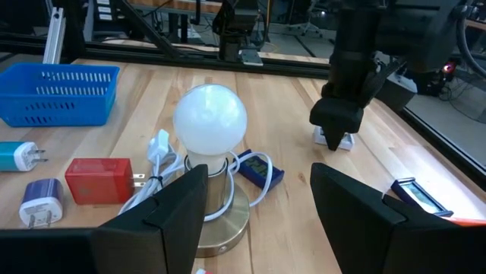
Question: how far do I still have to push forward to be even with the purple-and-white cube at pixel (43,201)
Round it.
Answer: 0.10 metres

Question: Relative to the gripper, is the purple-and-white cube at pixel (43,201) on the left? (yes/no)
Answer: yes

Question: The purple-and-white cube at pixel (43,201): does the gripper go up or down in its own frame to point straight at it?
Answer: down

